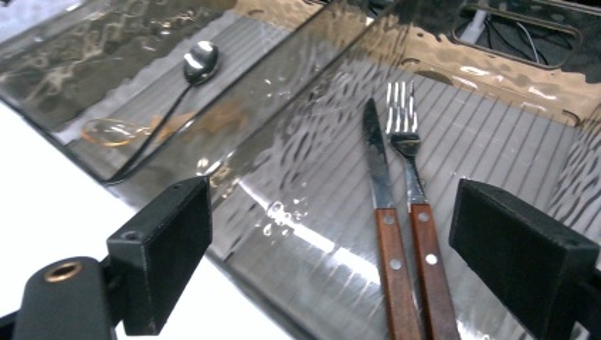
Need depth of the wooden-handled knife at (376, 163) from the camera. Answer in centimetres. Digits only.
22.3
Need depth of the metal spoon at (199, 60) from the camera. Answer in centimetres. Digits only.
29.1
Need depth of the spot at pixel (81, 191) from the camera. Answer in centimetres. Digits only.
23.4
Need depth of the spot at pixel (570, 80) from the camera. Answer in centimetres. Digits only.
22.3
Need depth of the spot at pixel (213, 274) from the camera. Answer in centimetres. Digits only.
19.2
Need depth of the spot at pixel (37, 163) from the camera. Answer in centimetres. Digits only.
25.4
